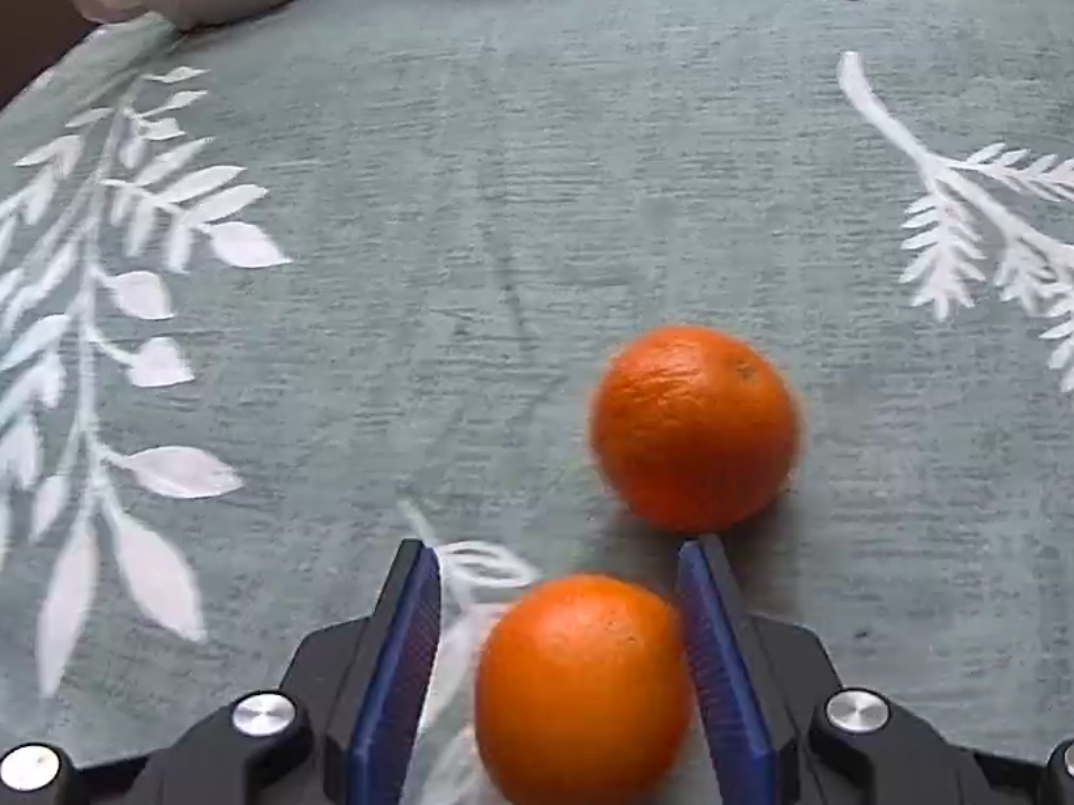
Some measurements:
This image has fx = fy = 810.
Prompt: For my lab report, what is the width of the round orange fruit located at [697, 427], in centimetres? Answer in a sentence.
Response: The real width of the round orange fruit located at [697, 427] is roughly 3.6 cm.

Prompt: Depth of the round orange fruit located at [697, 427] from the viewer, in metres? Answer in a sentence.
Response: The distance from the camera to the round orange fruit located at [697, 427] is 0.135 m.

